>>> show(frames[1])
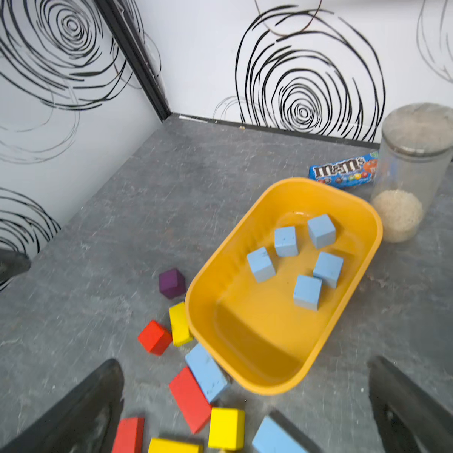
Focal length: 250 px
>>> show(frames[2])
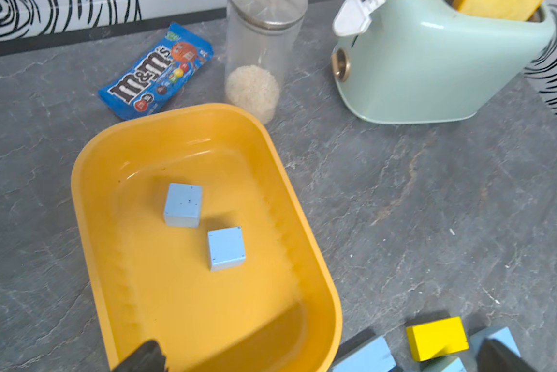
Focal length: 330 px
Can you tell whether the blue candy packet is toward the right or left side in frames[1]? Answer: right
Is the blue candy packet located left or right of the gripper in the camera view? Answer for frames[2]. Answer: left
